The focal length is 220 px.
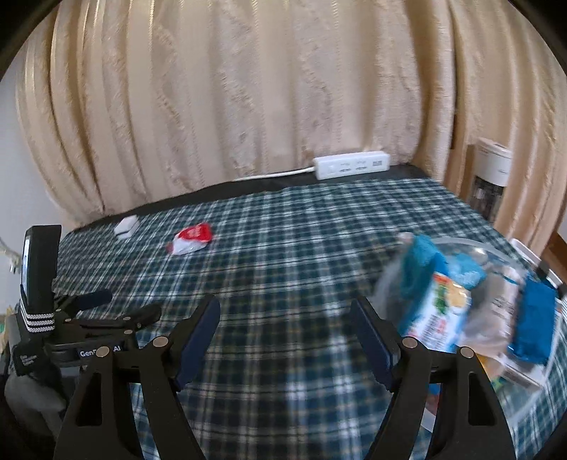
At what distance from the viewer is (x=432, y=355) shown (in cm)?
6.2

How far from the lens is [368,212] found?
0.333 m

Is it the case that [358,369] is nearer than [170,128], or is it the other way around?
[358,369]

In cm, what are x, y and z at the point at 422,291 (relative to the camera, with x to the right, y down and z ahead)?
(10.4, 3.8, 13.6)

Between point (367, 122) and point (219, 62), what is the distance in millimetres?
343

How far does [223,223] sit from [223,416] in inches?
11.86

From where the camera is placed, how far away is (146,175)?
464mm

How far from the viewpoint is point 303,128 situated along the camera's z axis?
434 millimetres

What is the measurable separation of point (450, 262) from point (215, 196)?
1.493 ft

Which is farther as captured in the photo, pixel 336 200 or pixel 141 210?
pixel 141 210

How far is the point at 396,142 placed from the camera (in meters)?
0.448

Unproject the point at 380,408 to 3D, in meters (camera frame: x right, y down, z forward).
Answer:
(0.075, 0.131, 0.119)

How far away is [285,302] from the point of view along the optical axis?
8.71 inches

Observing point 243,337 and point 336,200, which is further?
point 336,200

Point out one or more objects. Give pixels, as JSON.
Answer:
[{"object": "white canister", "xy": [490, 177]}, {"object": "clear bowl", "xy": [500, 256]}]

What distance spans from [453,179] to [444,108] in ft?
0.668

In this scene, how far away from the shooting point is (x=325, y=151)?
1.540 ft

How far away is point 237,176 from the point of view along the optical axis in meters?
0.497
